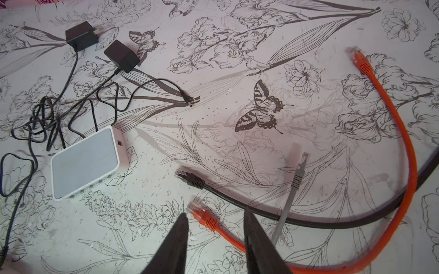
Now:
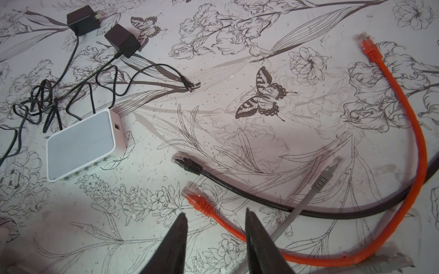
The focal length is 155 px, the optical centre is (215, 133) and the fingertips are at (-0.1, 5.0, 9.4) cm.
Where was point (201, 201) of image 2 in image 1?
[205, 216]
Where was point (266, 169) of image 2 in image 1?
[266, 181]
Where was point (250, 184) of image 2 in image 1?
[251, 197]
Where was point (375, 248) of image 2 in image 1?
[372, 257]
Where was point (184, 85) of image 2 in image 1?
[183, 100]
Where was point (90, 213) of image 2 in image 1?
[96, 229]
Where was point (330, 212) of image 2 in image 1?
[328, 222]
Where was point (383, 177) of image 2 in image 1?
[377, 186]
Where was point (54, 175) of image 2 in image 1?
[59, 194]
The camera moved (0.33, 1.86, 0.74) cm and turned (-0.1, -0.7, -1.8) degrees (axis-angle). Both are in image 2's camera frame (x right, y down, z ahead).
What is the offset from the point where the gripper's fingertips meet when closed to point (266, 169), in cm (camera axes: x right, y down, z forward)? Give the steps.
In image 1: (266, 181)
Lens distortion: small, but non-square pixels can throw off triangulation
Depth ≈ 19.5 cm
Right of the camera ≈ 6.4 cm
Down from the camera ≈ 4.3 cm
From the fingertips = (right, down, depth) - fingertips = (6.4, 4.3, 19.5) - (-0.1, 5.0, 9.4) = (6.5, -0.7, 10.1) cm
Would the fingertips close on that exact spot? no
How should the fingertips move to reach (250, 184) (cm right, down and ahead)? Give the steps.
In image 1: (251, 197)
Lens distortion: small, but non-square pixels can throw off triangulation
Depth ≈ 19.2 cm
Right of the camera ≈ 4.4 cm
Down from the camera ≈ 6.0 cm
From the fingertips = (right, down, depth) - fingertips = (4.4, 6.0, 19.2) - (-0.1, 5.0, 9.4) = (4.5, 1.0, 9.8) cm
Would the fingertips close on that exact spot? no
